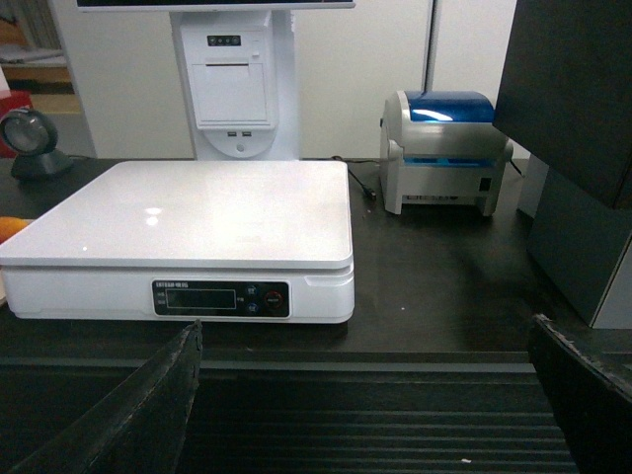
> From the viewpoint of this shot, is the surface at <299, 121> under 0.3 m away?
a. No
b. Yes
a. No
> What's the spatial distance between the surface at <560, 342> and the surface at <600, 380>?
0.012 m
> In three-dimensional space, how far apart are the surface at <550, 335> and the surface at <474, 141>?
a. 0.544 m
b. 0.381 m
a. 0.544 m
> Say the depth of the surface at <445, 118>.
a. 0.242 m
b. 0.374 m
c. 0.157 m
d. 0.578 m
d. 0.578 m
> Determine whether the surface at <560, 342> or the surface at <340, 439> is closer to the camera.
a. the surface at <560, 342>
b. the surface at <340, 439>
a. the surface at <560, 342>
